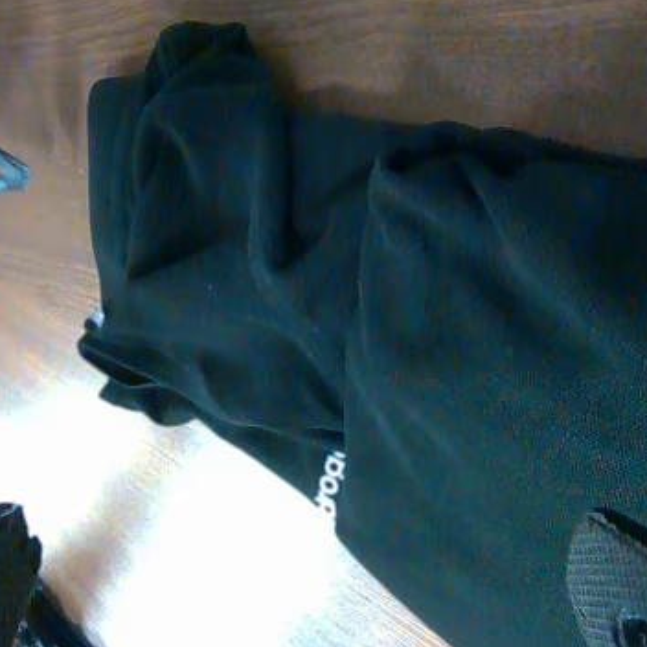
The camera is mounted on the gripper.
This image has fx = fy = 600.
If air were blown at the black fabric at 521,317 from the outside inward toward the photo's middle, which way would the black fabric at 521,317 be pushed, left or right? left
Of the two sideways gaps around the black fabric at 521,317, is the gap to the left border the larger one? yes
